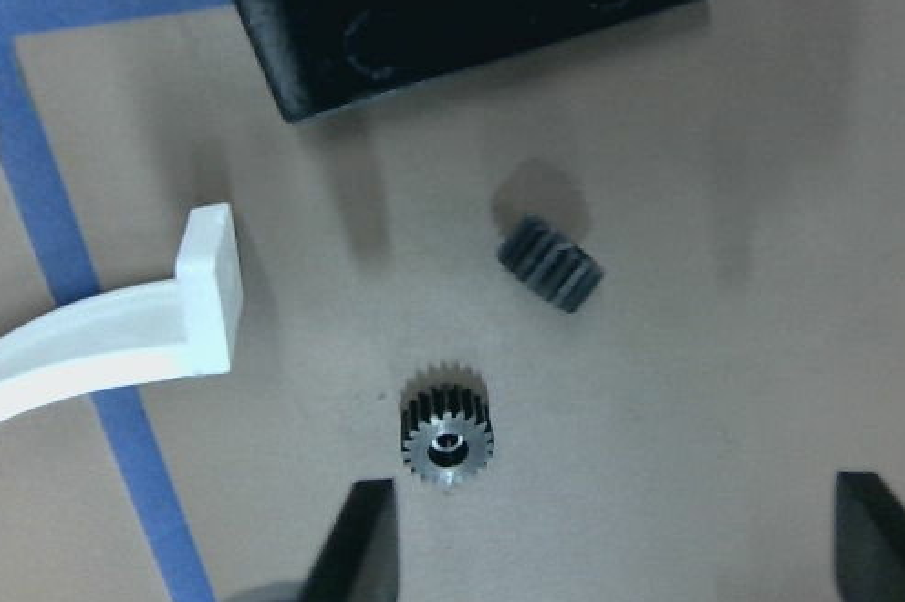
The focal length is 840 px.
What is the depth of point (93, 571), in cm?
20.4
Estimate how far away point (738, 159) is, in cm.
19.3
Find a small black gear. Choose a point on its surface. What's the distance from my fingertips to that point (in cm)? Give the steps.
Where the fingertips would meet: pixel (612, 504), depth ~ 16.0 cm
Small black gear: pixel (446, 431), depth ~ 19.7 cm
Ahead = object depth - fingertip depth = 19.7 - 16.0 = 3.7 cm
Right of the fingertips ~ -3.6 cm
Down from the fingertips ~ -0.4 cm
Total distance = sqrt(ahead**2 + right**2 + down**2) = sqrt(3.7**2 + (-3.6)**2 + (-0.4)**2) = 5.2 cm
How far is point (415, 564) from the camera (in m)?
0.22
